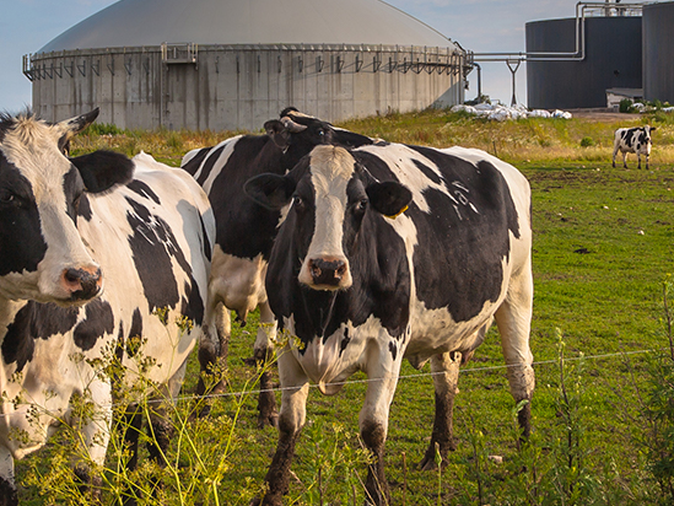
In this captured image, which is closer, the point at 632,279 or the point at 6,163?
the point at 6,163

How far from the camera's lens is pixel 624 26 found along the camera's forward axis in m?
66.1

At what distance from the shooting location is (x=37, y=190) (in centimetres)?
451

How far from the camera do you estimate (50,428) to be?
521 cm

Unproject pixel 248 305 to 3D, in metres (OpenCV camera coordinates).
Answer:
(-0.69, 0.41, 8.41)

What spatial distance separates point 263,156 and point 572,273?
6.80 metres

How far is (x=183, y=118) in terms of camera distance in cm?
5088

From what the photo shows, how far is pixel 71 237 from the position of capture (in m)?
4.44

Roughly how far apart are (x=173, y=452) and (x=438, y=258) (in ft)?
6.22

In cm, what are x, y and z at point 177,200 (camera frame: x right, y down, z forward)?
(-102, -34, 699)

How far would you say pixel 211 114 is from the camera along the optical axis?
50.8m

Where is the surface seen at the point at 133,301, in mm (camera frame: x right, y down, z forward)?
(-1037, 248, 5538)

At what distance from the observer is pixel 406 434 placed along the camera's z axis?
7.59 meters

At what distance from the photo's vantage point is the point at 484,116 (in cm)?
4599

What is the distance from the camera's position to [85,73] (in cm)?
5273

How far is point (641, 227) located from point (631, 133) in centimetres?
1178

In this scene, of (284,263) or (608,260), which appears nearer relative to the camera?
(284,263)

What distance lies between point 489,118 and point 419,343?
3997cm

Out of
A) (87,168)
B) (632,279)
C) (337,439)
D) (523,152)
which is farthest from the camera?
(523,152)

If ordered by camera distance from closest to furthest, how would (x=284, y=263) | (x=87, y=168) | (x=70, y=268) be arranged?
(x=70, y=268) → (x=87, y=168) → (x=284, y=263)

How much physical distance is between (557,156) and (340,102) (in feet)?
70.4

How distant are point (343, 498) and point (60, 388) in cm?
204

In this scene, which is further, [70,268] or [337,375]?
[337,375]
